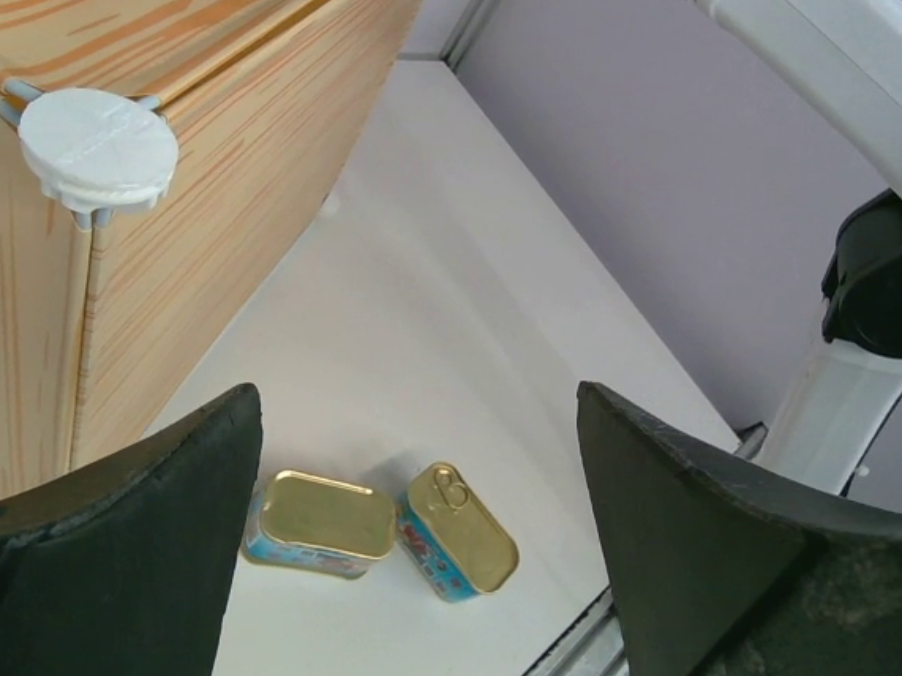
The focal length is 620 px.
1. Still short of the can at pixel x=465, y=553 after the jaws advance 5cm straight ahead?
Yes
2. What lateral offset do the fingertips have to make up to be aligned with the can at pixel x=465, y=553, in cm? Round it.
Right: 3cm
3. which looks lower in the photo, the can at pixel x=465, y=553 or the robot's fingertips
The can at pixel x=465, y=553
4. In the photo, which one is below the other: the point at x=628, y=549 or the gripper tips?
The point at x=628, y=549
